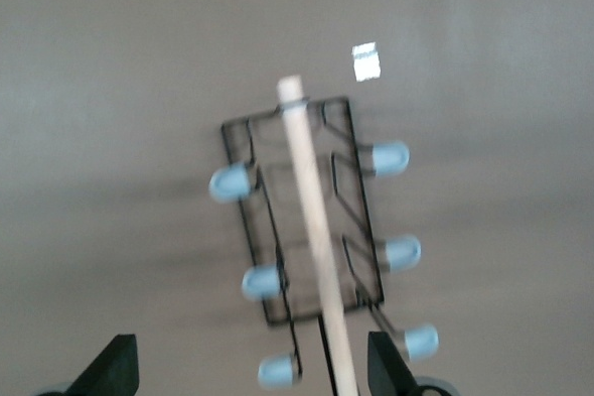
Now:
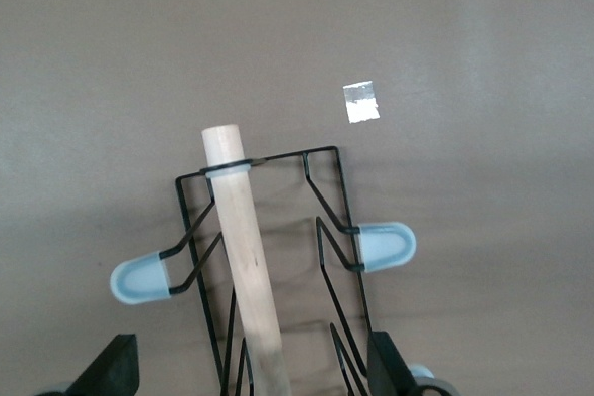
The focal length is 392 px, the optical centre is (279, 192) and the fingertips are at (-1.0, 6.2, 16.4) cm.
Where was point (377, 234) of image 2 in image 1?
[385, 150]
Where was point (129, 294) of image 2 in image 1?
[223, 191]
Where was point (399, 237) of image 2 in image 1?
[398, 151]
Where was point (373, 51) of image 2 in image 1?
[375, 20]
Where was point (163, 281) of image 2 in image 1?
[244, 184]
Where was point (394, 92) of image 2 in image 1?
[392, 53]
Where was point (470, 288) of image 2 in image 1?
[449, 207]
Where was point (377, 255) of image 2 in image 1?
[384, 163]
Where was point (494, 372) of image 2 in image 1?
[466, 272]
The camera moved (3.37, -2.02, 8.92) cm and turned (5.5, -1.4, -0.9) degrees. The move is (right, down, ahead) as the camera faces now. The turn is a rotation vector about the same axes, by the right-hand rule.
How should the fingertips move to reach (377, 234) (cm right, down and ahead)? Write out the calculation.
In image 1: (385, 150)
Lens distortion: small
Without the rotation = (385, 150) rotated by (-5.5, 1.4, 0.9) degrees = (395, 189)
Parallax in y = 189 - 234 = -45 px
Pixels from centre = 189 - 192 = -3 px
Depth = (focal length * move down - pixels from centre * move ahead) / parallax = (392 * (-2.02) - (-3) * 8.92) / (-45) = (-791.84 - (-26.76)) / (-45) = -765.08 / (-45) = 17.0 cm
Right of the camera = (x - centre x) * depth / focal length = (377 - 279) * 17.0 / 392 = 4.2 cm
Down from the camera = (y - centre y) * depth / focal length = (234 - 192) * 17.0 / 392 = 1.8 cm
Offset = (right, down, depth) - fingertips = (4.2, 1.8, 17.0) - (-1.0, 6.2, 16.4) = (5.2, -4.4, 0.6) cm
If I closed now, would that point be between the fingertips? no
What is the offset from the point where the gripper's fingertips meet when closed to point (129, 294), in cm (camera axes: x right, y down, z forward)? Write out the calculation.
In image 1: (223, 191)
Lens distortion: small
Without the rotation = (223, 191) rotated by (-5.5, 1.4, 0.9) degrees = (232, 228)
Parallax in x = 232 - 129 = 103 px
Pixels from centre = 232 - 279 = -47 px
Depth = (focal length * move right - pixels from centre * move ahead) / parallax = (392 * 3.37 - (-47) * 8.92) / 103 = (1321.04 - (-419.24)) / 103 = 1740.28 / 103 = 16.9 cm
Right of the camera = (x - centre x) * depth / focal length = (129 - 279) * 16.9 / 392 = -6.5 cm
Down from the camera = (y - centre y) * depth / focal length = (294 - 192) * 16.9 / 392 = 4.4 cm
Offset = (right, down, depth) - fingertips = (-6.5, 4.4, 16.9) - (-1.0, 6.2, 16.4) = (-5.5, -1.8, 0.5) cm
If I closed now, would that point be between the fingertips? no
